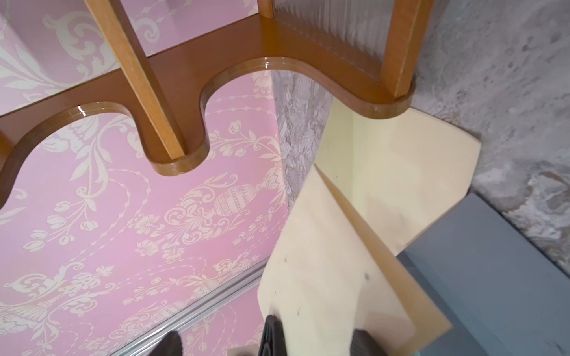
1. Order point 397,188 and point 501,298 by distance to the camera: which is closest?
Point 501,298, it seems.
2. Is the gap between the camera and point 10,143 smaller than 10 centimeters? True or false?
False.
3. Kindly provide the distance between point 549,91 and point 275,277. (in cm)
About 15.5 centimeters, straight-line.
